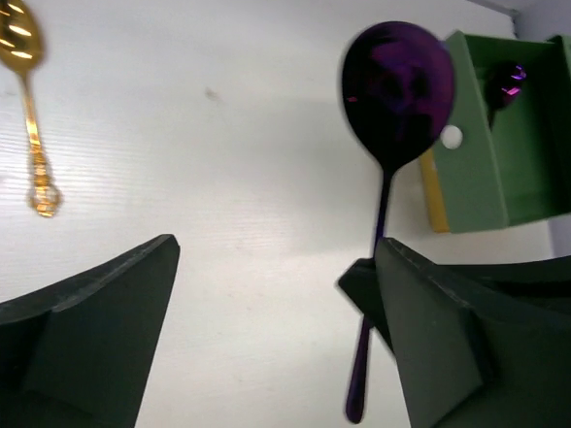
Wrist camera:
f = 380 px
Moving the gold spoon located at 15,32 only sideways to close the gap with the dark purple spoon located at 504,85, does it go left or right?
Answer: Right.
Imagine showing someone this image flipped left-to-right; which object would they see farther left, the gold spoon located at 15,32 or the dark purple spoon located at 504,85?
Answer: The dark purple spoon.
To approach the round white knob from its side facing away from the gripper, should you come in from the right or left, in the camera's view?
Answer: Right.
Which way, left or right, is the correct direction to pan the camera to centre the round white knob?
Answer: Right.
